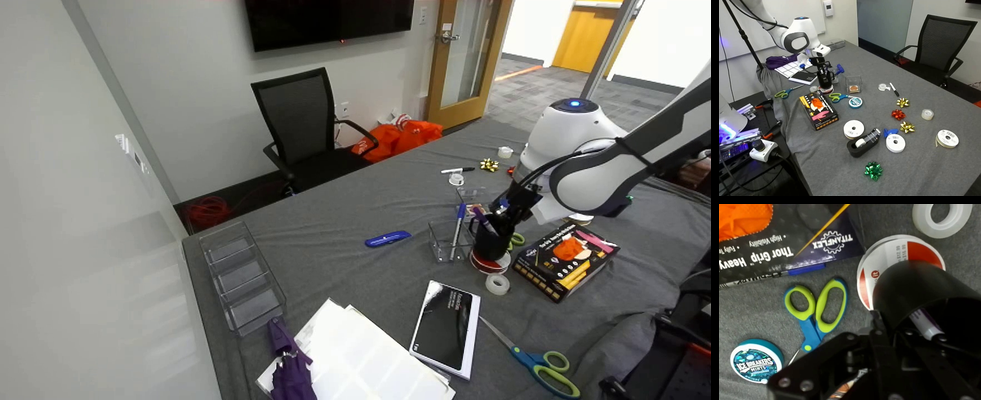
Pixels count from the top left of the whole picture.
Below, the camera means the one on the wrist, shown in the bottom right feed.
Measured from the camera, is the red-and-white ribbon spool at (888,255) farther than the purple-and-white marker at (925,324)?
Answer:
yep
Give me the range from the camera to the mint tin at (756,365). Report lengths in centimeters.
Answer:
Looks like 31.7 centimeters.
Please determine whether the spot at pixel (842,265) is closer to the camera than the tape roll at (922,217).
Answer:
nope
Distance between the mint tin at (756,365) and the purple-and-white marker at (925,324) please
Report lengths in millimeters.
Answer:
278 millimeters or so.
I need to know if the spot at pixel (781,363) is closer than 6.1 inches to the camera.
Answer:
nope
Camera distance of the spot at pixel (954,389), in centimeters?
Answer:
7.3 centimeters, roughly.
